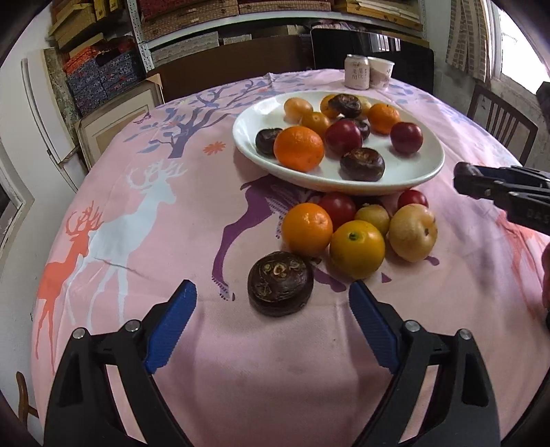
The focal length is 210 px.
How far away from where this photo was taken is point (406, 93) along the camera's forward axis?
381 mm

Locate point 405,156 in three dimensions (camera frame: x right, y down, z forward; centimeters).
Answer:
(15.8, -8.2, 20.5)

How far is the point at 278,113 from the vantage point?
10.93 inches

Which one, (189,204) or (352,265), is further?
(189,204)

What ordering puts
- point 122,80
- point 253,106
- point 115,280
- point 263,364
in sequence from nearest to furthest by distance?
point 263,364, point 115,280, point 253,106, point 122,80

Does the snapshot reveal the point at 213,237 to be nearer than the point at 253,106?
Yes

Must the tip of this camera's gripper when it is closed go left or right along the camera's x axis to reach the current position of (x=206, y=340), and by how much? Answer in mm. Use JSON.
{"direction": "left", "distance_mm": 41}

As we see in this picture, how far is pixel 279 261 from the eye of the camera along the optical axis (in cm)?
12.8

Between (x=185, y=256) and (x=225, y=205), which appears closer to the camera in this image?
(x=185, y=256)

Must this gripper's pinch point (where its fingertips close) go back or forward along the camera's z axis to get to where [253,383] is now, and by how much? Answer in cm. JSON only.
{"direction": "back", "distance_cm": 3.5}

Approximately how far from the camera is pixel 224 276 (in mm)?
147

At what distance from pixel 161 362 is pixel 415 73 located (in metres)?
1.715

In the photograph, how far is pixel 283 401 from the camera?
8.8 centimetres

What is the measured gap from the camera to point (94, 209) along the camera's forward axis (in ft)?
0.719

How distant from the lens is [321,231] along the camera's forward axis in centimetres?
12.7

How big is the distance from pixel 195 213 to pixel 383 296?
0.173 meters

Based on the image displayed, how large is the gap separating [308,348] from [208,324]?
6.5cm

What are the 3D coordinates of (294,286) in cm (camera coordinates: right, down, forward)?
(1.3, 3.4, 11.6)

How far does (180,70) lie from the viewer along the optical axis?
846 millimetres

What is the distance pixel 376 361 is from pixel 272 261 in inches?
3.59

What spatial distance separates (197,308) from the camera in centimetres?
13.1

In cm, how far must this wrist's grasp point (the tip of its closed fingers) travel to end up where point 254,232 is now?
5.1

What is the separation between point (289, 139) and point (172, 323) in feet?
0.520

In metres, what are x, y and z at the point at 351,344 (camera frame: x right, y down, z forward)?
(0.048, 0.071, 0.106)

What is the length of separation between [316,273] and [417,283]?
3.04 inches

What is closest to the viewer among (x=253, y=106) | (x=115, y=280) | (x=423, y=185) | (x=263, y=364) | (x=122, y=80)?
(x=263, y=364)

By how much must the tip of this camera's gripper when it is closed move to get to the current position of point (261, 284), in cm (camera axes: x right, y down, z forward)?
(-0.6, -0.1, -1.0)
